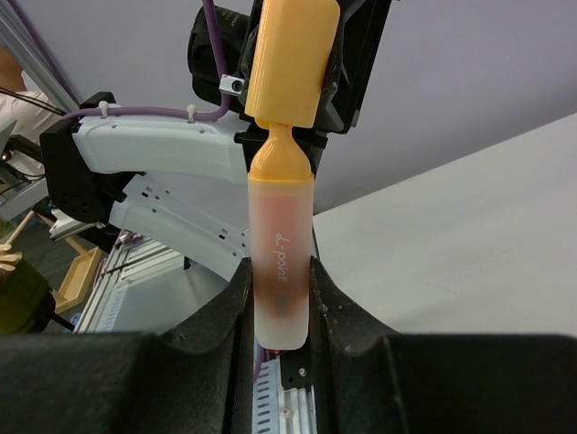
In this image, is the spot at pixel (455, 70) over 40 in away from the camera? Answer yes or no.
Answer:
no
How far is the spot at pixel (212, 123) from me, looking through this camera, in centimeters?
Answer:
32.7
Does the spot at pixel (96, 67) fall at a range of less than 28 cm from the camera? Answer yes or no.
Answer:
no
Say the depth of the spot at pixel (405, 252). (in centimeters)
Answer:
57.8
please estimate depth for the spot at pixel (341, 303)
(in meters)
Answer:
0.097
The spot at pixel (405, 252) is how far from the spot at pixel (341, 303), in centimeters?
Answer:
51.2
